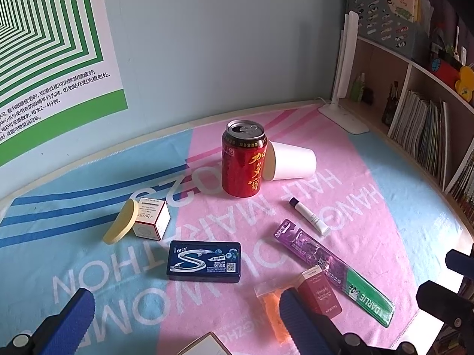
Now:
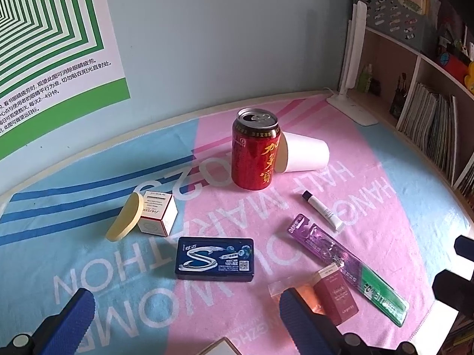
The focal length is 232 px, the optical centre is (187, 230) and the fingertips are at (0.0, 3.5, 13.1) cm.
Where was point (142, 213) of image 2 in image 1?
[137, 218]
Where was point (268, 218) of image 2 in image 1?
[255, 224]
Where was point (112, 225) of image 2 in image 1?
[109, 229]
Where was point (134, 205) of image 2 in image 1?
[130, 211]
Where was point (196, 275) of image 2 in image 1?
[186, 276]
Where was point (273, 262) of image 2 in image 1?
[259, 264]
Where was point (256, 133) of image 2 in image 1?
[243, 143]
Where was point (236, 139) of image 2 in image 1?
[225, 150]
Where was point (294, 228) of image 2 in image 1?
[280, 233]
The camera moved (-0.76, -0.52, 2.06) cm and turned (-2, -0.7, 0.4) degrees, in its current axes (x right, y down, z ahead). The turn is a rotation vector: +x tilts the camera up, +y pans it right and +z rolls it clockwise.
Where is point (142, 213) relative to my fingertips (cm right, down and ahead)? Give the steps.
Same point in image 1: (137, 218)
Lens distortion: small
Corrected for the turn = (137, 218) rotated by (2, 0.7, -0.4) degrees = (140, 210)
Parallax in y = 210 - 213 = -3 px, too small to triangulate
Depth by eye ≈ 28.9 cm
Right of the camera = (x - centre x) * depth / focal length = (142 - 187) * 28.9 / 232 = -5.6 cm
Down from the camera = (y - centre y) * depth / focal length = (213 - 230) * 28.9 / 232 = -2.1 cm
From the fingertips = (right, down, depth) - fingertips = (-5.6, -2.1, 28.9) - (0.0, 3.5, 13.1) = (-5.6, -5.6, 15.8) cm
Would the fingertips close on that exact spot? no
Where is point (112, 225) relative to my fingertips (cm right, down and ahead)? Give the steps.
Same point in image 1: (109, 229)
Lens distortion: small
Corrected for the turn = (109, 229) rotated by (2, 0.7, -0.4) degrees = (112, 221)
Parallax in y = 221 - 225 = -4 px, too small to triangulate
Depth by eye ≈ 31.1 cm
Right of the camera ≈ -10.4 cm
Down from the camera ≈ -0.8 cm
From the fingertips = (right, down, depth) - fingertips = (-10.4, -0.8, 31.1) - (0.0, 3.5, 13.1) = (-10.4, -4.3, 18.0) cm
Would the fingertips close on that exact spot? no
